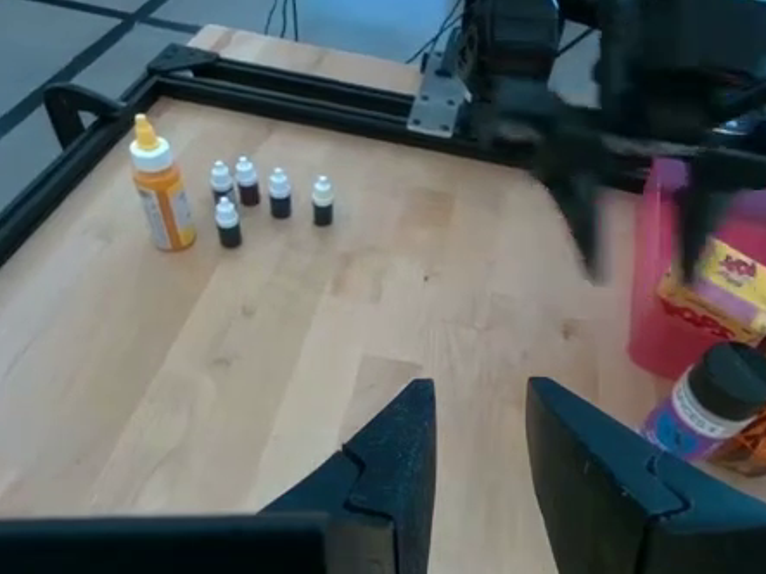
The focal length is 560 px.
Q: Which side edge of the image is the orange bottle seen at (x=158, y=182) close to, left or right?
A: Left.
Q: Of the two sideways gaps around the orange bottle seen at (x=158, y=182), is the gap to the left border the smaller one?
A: Yes.
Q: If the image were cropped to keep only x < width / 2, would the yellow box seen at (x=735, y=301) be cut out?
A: Yes.
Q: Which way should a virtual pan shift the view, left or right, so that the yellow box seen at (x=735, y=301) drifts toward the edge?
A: Left.
